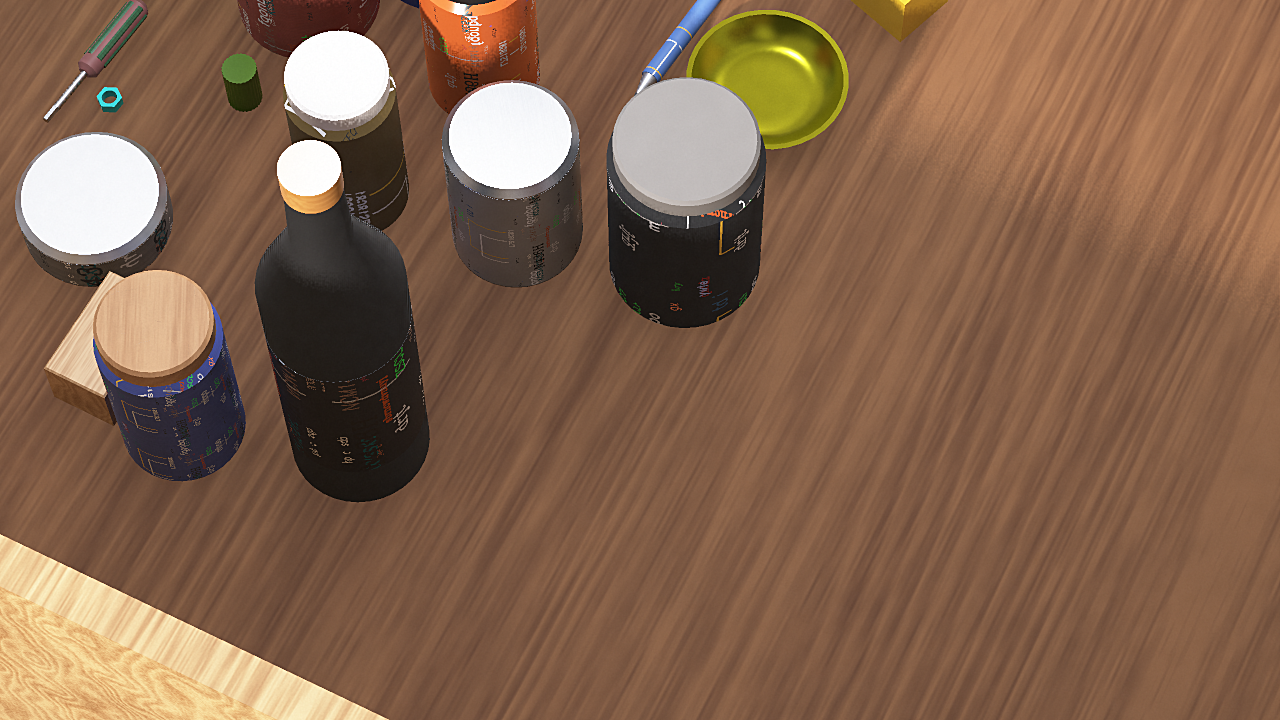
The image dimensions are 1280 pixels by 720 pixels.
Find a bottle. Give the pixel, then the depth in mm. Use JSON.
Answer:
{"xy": [341, 337], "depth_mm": 1607}

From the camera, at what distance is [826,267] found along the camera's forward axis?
1841 mm

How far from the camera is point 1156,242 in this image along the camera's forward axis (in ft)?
6.062

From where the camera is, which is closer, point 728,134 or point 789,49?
point 728,134

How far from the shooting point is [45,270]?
183.6cm

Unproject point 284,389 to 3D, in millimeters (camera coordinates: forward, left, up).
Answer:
(1683, 183, -15)

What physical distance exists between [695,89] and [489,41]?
0.136m

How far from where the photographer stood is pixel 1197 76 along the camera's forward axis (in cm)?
189.6

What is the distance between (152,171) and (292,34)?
11.8 cm

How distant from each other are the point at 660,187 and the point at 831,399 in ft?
0.588

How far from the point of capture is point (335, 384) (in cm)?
164.6

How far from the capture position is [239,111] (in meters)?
1.888

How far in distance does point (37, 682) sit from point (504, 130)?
0.449 metres

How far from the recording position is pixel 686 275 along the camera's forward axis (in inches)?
69.37

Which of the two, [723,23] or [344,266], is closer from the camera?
[344,266]

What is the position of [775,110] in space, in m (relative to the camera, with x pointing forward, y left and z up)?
(1.882, -0.078, 0.144)

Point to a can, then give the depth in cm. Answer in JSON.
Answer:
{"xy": [94, 208], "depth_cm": 182.0}

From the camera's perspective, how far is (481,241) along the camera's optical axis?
179.2 cm
